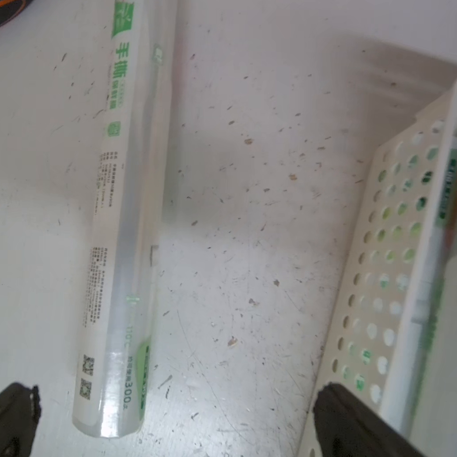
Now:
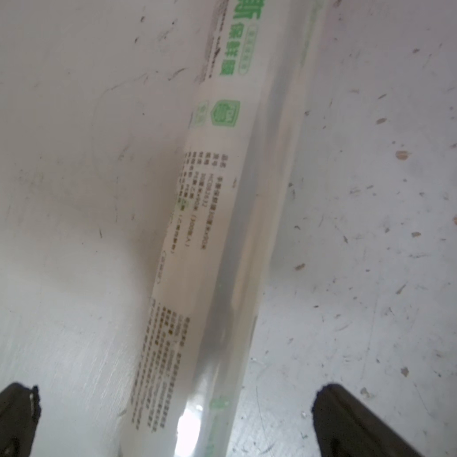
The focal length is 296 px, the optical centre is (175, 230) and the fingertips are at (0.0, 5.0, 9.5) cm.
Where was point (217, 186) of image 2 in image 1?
[113, 170]
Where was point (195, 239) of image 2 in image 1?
[105, 202]
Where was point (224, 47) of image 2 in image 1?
[110, 94]
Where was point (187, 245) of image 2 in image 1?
[102, 207]
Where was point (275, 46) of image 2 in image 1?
[135, 89]
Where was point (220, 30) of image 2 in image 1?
[108, 85]
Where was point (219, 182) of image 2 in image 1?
[114, 167]
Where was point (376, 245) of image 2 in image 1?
[242, 201]
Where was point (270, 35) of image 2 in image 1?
[131, 84]
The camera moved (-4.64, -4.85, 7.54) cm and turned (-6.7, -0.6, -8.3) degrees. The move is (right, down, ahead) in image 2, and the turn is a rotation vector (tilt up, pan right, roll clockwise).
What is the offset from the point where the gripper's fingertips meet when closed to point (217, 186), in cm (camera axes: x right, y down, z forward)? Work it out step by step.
In image 1: (113, 170)
Lens distortion: small
Corrected for the turn = (113, 170) rotated by (6.7, 0.6, 8.3) degrees = (126, 125)
Disparity in x = 126 - 217 = -91 px
Pixels from centre = 126 - 175 = -49 px
Depth = (focal length * move right - pixels from centre * move ahead) / disparity = (296 * (-4.64) - (-49) * 7.54) / (-91) = (-1373.44 - (-369.46)) / (-91) = -1003.98 / (-91) = 11.0 cm
Right of the camera = (x - centre x) * depth / focal length = (217 - 175) * 11.0 / 296 = 1.6 cm
Down from the camera = (y - centre y) * depth / focal length = (186 - 230) * 11.0 / 296 = -1.6 cm
From the fingertips = (right, down, depth) - fingertips = (1.6, -1.6, 11.0) - (0.0, 5.0, 9.5) = (1.6, -6.6, 1.5) cm
Is that point where the fingertips would close? no
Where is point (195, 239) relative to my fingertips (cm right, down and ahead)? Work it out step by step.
In image 1: (105, 202)
Lens distortion: small
Corrected for the turn = (105, 202) rotated by (6.7, 0.6, 8.3) degrees = (114, 157)
Disparity in y = 157 - 239 = -82 px
Pixels from centre = 157 - 230 = -73 px
Depth = (focal length * move down - pixels from centre * move ahead) / disparity = (296 * (-4.85) - (-73) * 7.54) / (-82) = (-1435.6 - (-550.42)) / (-82) = -885.18 / (-82) = 10.8 cm
Right of the camera = (x - centre x) * depth / focal length = (195 - 175) * 10.8 / 296 = 0.7 cm
Down from the camera = (y - centre y) * depth / focal length = (239 - 230) * 10.8 / 296 = 0.3 cm
From the fingertips = (right, down, depth) - fingertips = (0.7, 0.3, 10.8) - (0.0, 5.0, 9.5) = (0.7, -4.7, 1.3) cm
Is that point where the fingertips would close? no
